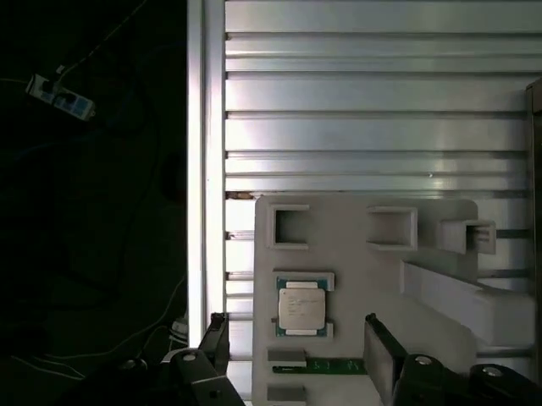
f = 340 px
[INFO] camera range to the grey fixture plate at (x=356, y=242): 0.323 meters
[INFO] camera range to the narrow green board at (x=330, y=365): 0.305 meters
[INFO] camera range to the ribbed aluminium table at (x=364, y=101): 0.331 meters
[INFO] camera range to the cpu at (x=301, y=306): 0.307 meters
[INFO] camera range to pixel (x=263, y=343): 0.320 meters
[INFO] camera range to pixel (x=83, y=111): 1.143 meters
